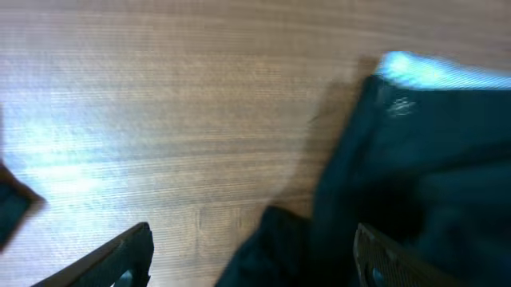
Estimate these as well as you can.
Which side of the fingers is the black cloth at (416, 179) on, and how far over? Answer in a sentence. The lateral shift required before the jaws line up with the black cloth at (416, 179) is 6.8 inches right.
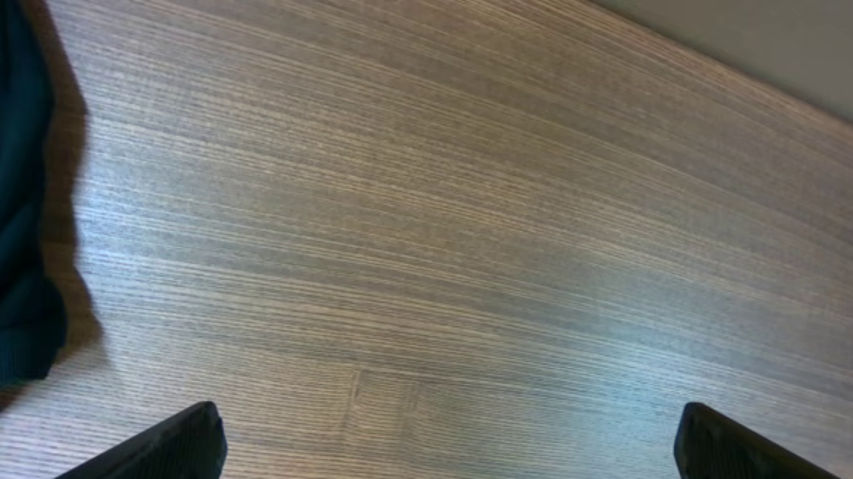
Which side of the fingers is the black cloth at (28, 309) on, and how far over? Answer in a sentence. The lateral shift required before the jaws line up with the black cloth at (28, 309) is 7.5 inches left.
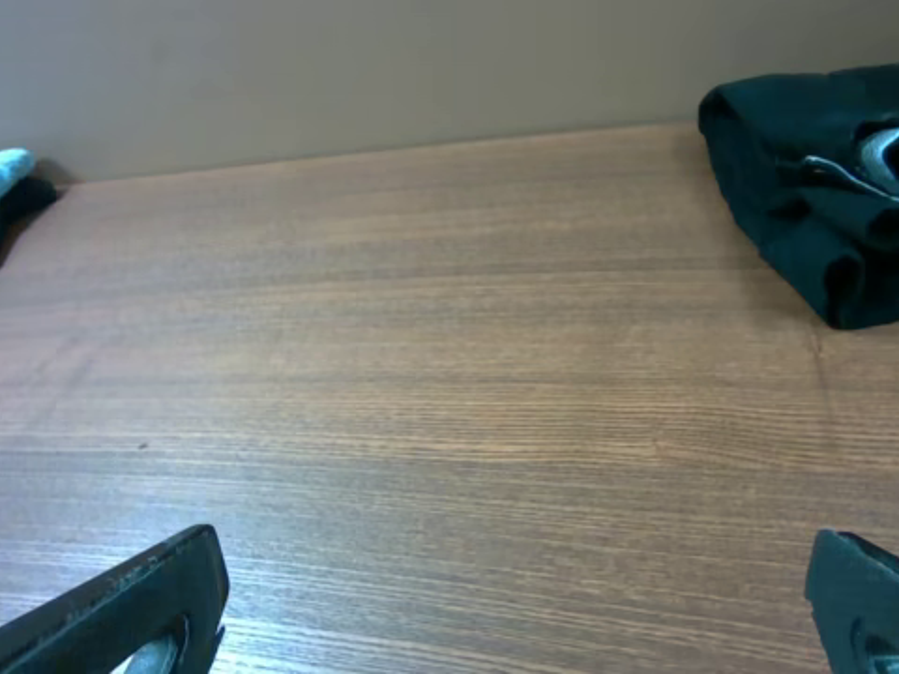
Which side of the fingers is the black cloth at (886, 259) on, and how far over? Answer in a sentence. The lateral shift required before the jaws line up with the black cloth at (886, 259) is 6.6 inches right.
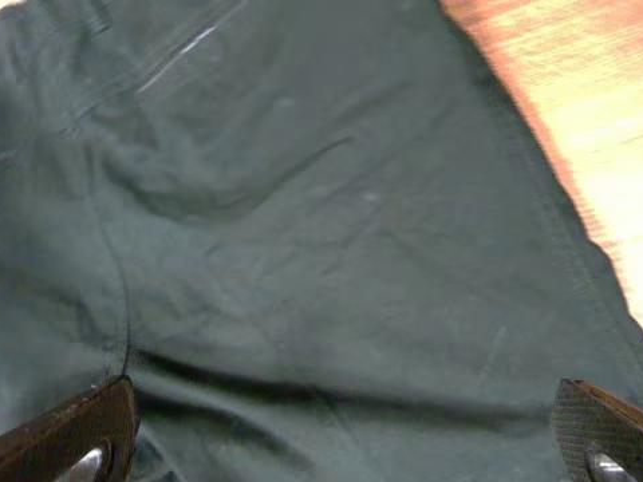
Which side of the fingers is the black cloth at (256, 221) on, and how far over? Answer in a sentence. The lateral shift required before the jaws line up with the black cloth at (256, 221) is 2.7 inches left.
